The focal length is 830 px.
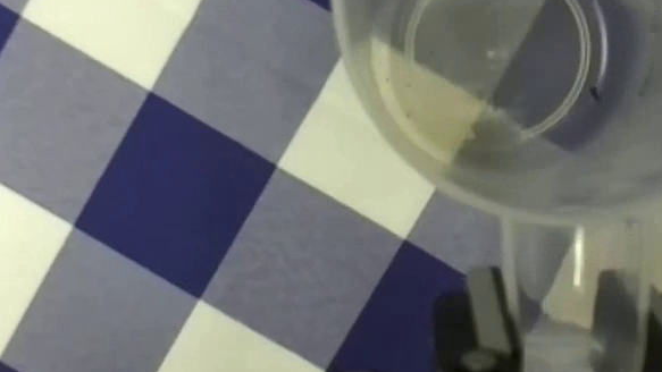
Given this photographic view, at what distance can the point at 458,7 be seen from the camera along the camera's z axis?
0.712 feet

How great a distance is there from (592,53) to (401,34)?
0.163ft

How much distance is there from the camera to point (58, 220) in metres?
0.24

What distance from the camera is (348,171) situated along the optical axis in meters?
0.23

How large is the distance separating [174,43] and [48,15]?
0.115 feet

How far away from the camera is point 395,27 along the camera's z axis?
0.22 meters

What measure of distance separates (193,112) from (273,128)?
0.02 m

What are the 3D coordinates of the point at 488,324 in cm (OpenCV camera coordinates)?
(2.7, 2.4, 14.1)

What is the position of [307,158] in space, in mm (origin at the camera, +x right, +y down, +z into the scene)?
(-6, -7, 229)

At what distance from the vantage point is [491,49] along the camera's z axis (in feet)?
0.71

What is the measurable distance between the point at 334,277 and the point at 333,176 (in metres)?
0.03

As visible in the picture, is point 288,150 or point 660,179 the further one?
point 288,150

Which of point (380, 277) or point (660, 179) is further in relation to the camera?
point (380, 277)

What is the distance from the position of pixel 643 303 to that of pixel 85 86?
0.16 meters

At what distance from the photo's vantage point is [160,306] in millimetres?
234

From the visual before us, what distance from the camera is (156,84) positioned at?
234 millimetres

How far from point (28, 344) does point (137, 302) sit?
0.109 ft

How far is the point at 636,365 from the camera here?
13.8 cm

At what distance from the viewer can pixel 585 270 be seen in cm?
15.1

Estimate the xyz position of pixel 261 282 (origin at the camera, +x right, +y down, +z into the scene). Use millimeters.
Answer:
(-19, 27, 231)
